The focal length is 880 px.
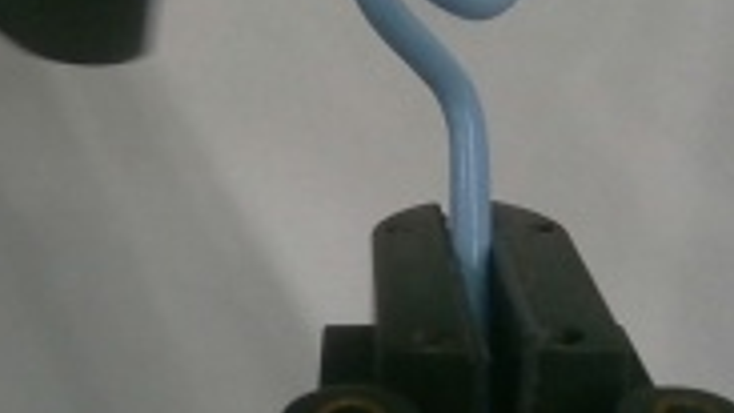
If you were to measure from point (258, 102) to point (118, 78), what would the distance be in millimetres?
40

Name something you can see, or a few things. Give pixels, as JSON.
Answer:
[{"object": "blue wire hanger", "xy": [455, 142]}]

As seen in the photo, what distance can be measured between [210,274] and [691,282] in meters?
0.111

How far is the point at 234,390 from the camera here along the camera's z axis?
0.198 metres

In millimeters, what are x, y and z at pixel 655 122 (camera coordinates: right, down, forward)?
(70, -20, 210)

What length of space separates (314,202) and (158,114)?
5.0 centimetres

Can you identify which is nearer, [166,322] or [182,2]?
[166,322]

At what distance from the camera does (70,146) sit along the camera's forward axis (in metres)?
0.229

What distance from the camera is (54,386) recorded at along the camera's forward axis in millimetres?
204

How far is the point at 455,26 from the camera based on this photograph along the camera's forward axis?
0.747 feet

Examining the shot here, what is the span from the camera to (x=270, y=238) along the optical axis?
21.1 centimetres

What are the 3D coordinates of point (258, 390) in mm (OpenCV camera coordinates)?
(-25, 42, 197)

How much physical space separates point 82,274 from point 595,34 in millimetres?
141

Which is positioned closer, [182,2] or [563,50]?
[563,50]

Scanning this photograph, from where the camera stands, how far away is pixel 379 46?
22.9 centimetres

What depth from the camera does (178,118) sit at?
22.8 centimetres

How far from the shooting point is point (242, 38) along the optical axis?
23.5 centimetres
